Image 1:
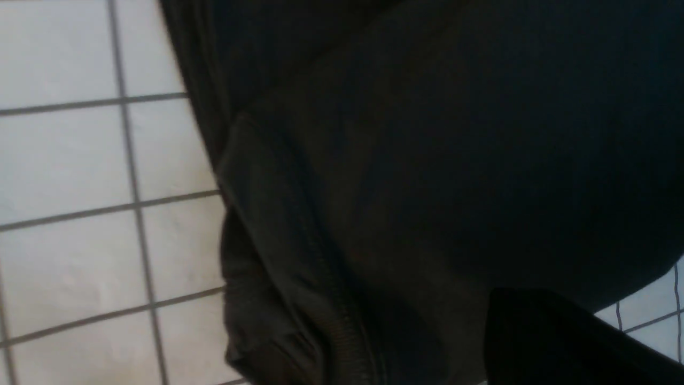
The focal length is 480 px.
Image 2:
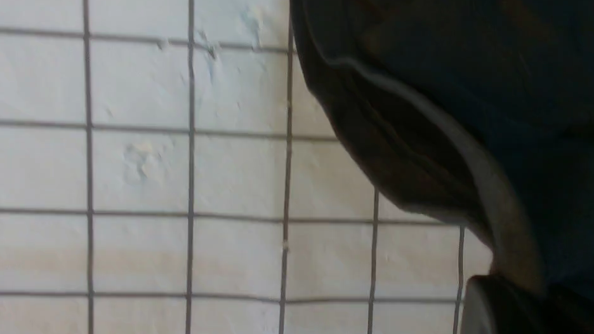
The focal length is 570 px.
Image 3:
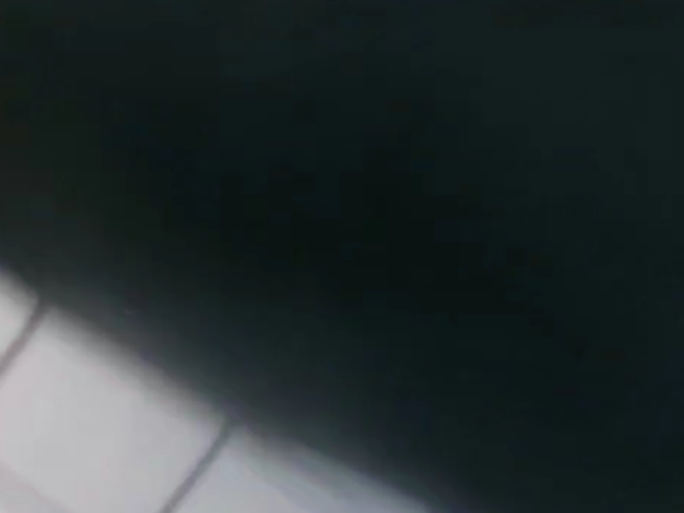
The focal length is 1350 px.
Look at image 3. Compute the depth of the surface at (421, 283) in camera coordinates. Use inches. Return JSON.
{"estimate_in": 11}

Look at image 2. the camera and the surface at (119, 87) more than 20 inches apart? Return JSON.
{"estimate": false}

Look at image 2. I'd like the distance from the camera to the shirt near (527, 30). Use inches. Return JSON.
{"estimate_in": 11}

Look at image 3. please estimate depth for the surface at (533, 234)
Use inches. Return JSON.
{"estimate_in": 11}

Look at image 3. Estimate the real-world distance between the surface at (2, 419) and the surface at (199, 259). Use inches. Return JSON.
{"estimate_in": 2}

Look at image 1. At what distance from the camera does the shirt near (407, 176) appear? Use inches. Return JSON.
{"estimate_in": 8}

